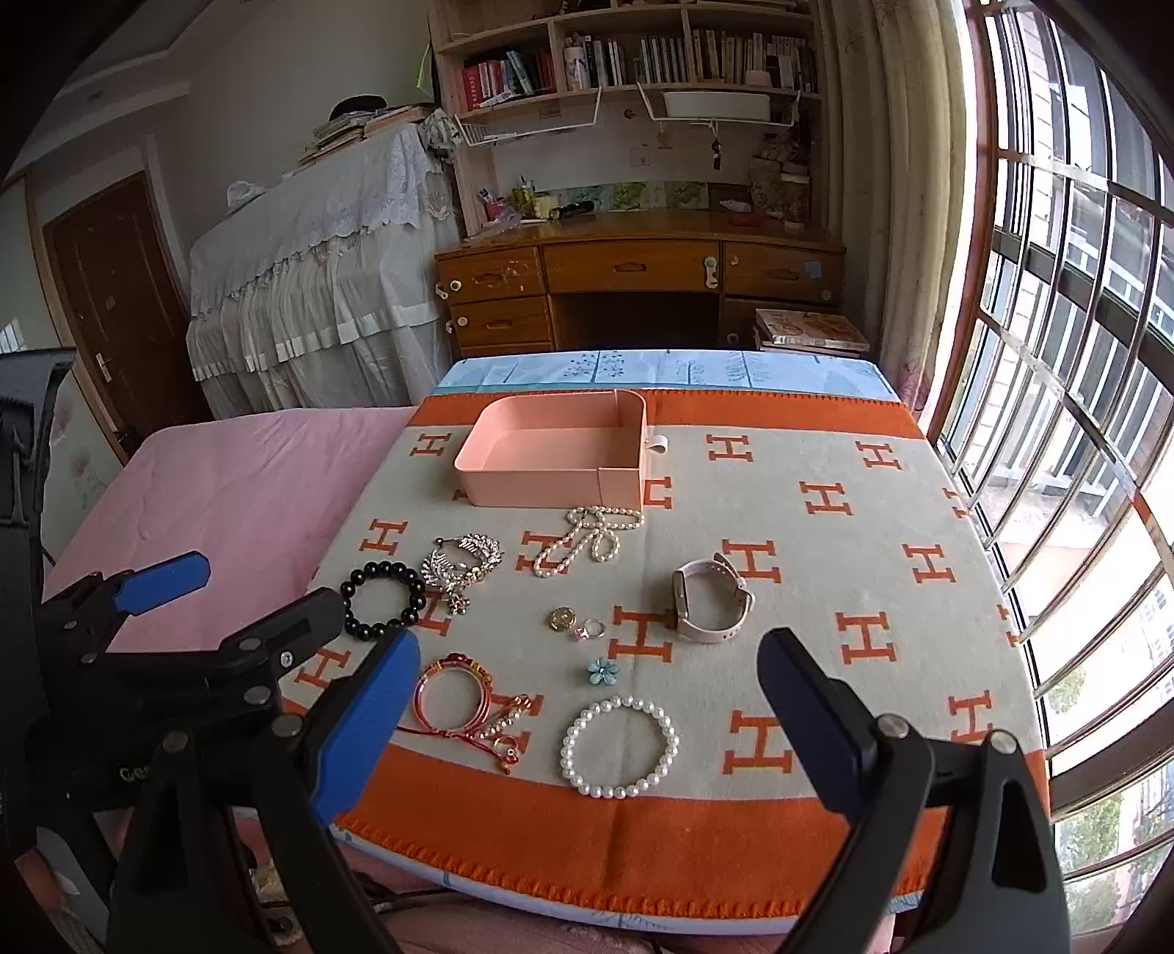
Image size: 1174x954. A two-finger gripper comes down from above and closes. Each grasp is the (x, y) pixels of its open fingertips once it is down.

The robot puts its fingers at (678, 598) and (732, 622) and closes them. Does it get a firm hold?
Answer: No

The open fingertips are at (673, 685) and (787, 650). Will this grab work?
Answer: No

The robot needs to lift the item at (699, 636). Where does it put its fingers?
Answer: [[657, 597], [765, 612]]

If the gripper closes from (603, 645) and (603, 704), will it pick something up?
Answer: Yes

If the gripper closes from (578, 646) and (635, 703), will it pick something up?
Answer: No

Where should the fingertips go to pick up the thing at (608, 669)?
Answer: [[575, 680], [632, 667]]

